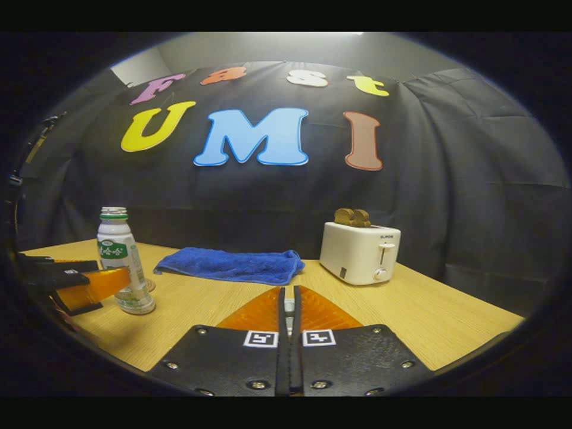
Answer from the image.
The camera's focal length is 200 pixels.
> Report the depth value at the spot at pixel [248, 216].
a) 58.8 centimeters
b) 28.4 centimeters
a)
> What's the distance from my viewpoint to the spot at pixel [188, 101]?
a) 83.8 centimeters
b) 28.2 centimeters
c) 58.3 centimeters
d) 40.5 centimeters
c)
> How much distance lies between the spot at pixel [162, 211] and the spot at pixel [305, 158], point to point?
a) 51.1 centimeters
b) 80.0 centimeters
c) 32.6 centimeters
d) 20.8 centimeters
a)
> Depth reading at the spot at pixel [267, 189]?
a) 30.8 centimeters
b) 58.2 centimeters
b)
